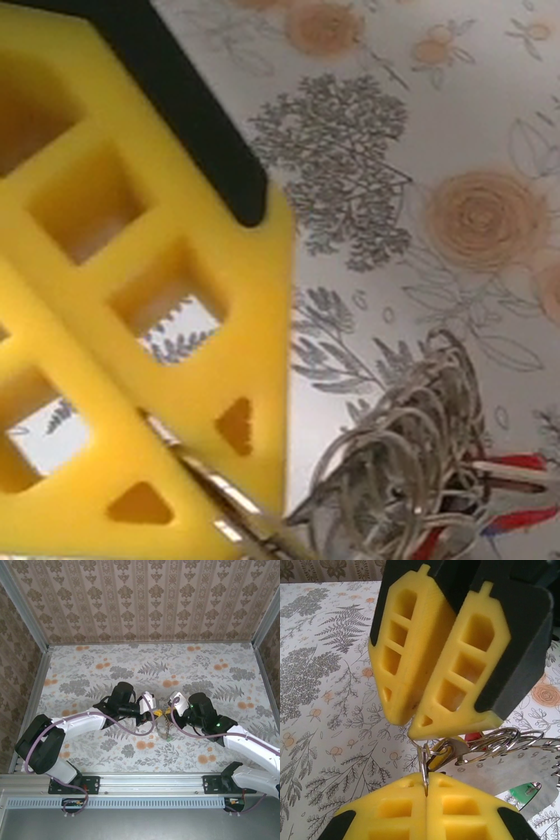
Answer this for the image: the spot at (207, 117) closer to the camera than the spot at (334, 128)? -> Yes
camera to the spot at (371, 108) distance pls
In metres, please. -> From where the picture was taken, the spot at (371, 108) is about 0.315 m away.
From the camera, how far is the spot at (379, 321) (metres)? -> Looking through the camera, the spot at (379, 321) is about 0.271 m away.
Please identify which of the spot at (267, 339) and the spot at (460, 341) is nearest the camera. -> For the spot at (267, 339) versus the spot at (460, 341), closer to the camera is the spot at (267, 339).
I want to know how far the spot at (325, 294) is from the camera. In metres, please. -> From the viewpoint of this photo, the spot at (325, 294) is 0.280 m away.
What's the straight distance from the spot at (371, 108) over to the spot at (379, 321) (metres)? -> The vector from the spot at (371, 108) to the spot at (379, 321) has a length of 0.087 m.
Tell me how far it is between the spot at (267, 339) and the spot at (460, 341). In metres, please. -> Taking depth into account, the spot at (267, 339) and the spot at (460, 341) are 0.173 m apart.
